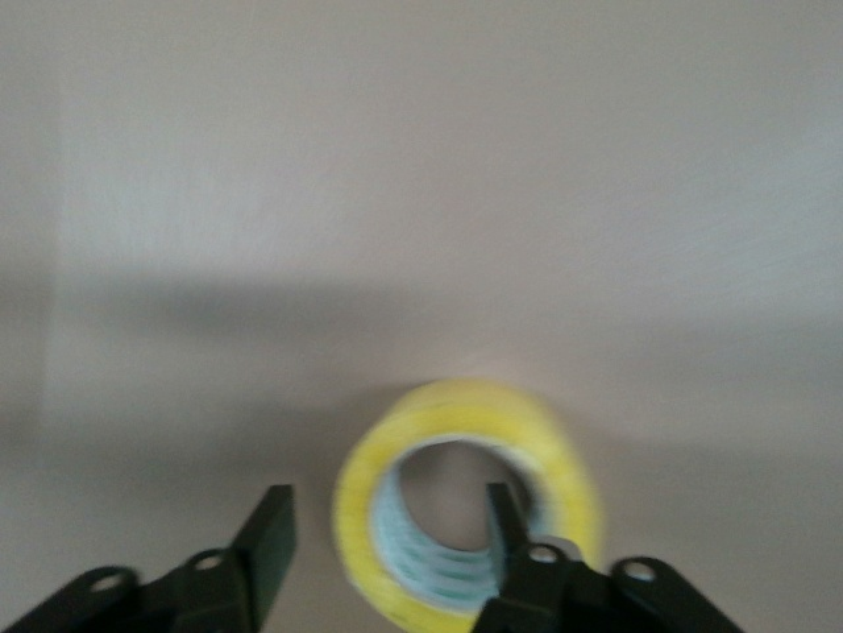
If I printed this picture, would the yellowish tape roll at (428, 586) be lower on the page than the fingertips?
Yes.
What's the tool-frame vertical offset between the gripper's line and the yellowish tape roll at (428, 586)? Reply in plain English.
From the hand camera's perspective, the yellowish tape roll at (428, 586) is offset from the gripper centerline by 7.0cm down.
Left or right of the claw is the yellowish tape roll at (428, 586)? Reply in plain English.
To grasp the yellowish tape roll at (428, 586), the jaws have to slide right.
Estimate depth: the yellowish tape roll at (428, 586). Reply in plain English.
The yellowish tape roll at (428, 586) appears at a camera distance of 23.2cm.
